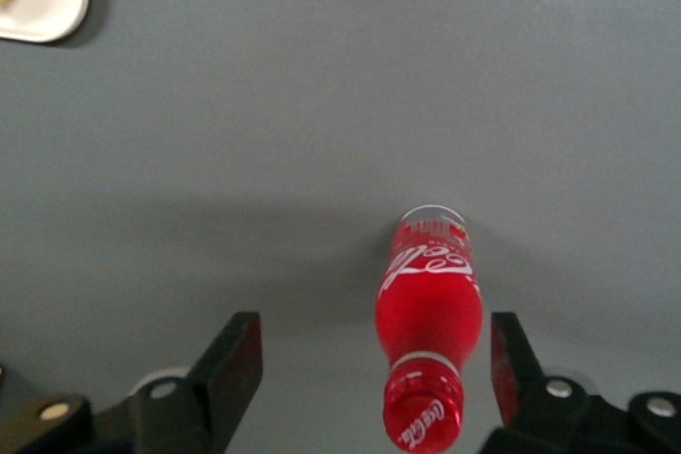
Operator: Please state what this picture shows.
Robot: The picture shows a red Coca-Cola bottle on a plain grey surface, with the black jaws of a gripper on either side of it.
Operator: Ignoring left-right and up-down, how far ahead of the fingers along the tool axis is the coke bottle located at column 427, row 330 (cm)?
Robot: 4.2 centimetres
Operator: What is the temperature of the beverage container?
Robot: The photo cannot show its temperature.
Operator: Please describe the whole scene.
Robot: A red bottle with white Coca-Cola lettering and a red cap is on a plain grey surface, viewed from a camera mounted near a gripper. The dark jaws of the gripper enter from the lower left and lower right. Part of a pale object with a rounded corner is visible at the upper left.
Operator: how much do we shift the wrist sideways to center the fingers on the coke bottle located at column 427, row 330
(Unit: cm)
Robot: 2.0 centimetres right
